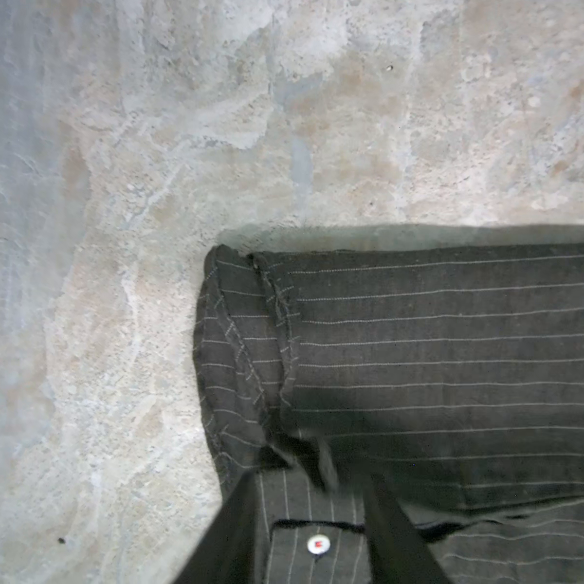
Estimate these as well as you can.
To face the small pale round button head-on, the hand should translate 0.5 centimeters to the right and 8.3 centimeters down.
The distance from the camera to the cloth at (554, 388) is 16.5 centimeters.
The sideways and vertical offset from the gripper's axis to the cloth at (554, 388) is 12.6 centimeters to the right and 2.4 centimeters down.
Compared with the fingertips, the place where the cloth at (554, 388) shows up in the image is higher.
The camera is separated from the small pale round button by 15.9 centimeters.
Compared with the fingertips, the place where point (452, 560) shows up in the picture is lower.
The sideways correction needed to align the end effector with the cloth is 12.6 centimeters to the right.
